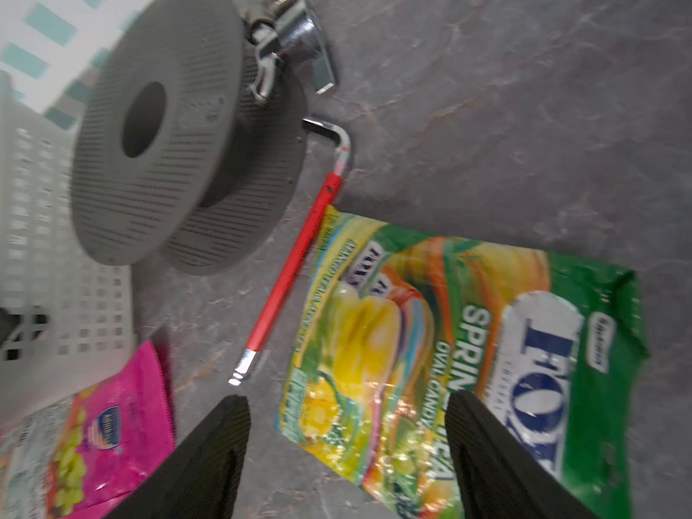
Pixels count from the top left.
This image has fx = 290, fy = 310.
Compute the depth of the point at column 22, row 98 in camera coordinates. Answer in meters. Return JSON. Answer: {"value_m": 0.345}
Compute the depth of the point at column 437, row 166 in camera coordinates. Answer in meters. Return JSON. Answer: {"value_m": 0.174}
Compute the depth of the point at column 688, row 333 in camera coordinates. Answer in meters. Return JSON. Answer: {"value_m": 0.117}
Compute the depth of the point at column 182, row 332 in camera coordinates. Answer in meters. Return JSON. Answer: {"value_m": 0.255}
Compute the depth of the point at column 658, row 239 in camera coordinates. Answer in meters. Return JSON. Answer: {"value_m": 0.124}
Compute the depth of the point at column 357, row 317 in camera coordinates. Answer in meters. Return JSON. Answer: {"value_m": 0.161}
